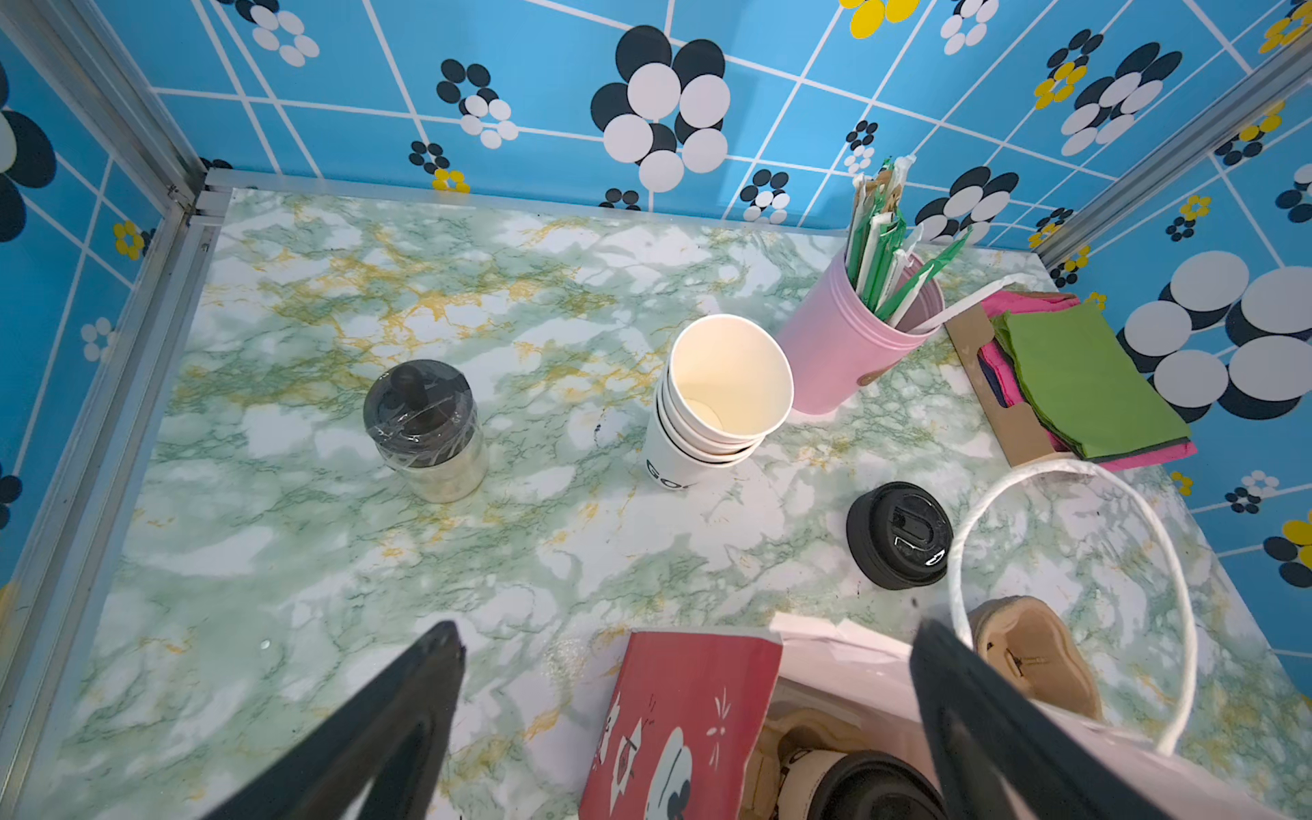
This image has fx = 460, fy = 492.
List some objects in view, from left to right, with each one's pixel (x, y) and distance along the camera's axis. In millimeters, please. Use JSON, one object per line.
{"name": "black plastic lid", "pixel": [420, 413], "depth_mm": 286}
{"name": "white paper cup", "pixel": [665, 462], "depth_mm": 365}
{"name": "white paper cup", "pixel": [678, 428], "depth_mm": 307}
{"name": "white paper cup", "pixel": [730, 381], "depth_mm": 359}
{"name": "white paper cup", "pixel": [805, 770], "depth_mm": 294}
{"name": "pink cup", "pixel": [834, 346], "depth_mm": 424}
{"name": "black plastic lid", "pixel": [899, 536], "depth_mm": 417}
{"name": "cardboard napkin holder", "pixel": [1023, 439], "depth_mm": 545}
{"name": "green napkin", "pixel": [1071, 367], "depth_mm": 584}

